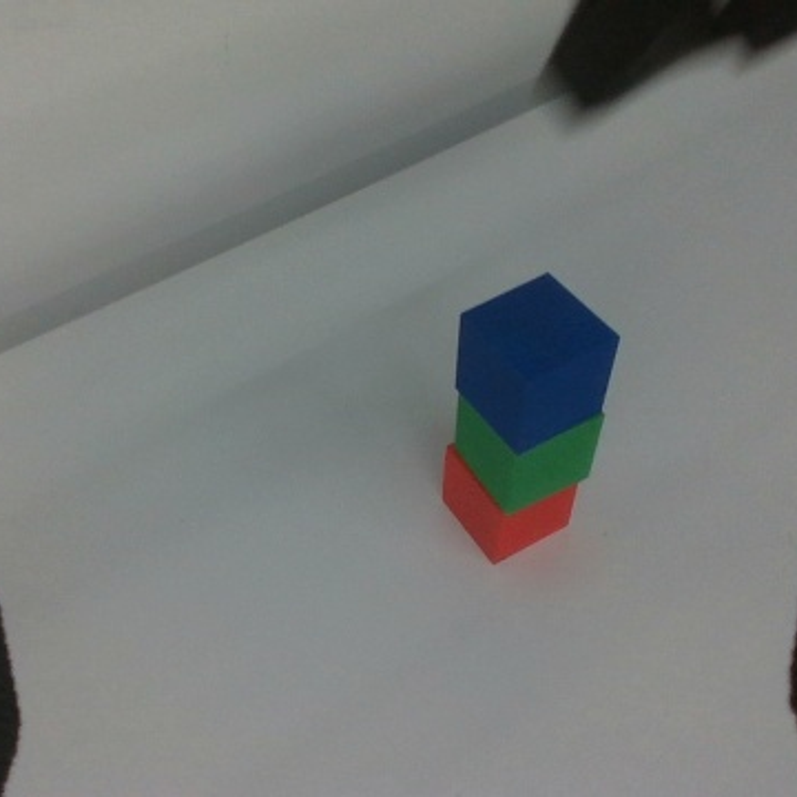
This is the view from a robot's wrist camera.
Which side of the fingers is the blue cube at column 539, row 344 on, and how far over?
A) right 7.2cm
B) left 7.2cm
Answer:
A
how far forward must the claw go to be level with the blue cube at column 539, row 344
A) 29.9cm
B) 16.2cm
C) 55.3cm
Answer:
A
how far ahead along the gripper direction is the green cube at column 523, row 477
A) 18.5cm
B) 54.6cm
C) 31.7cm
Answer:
C
